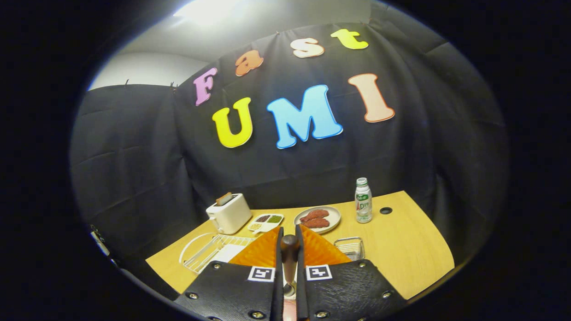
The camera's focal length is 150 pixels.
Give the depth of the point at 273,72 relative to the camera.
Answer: 767 mm
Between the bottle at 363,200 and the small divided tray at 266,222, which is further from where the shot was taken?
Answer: The small divided tray
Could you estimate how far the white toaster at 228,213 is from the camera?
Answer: 628 mm
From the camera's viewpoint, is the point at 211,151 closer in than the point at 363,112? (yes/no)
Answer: No
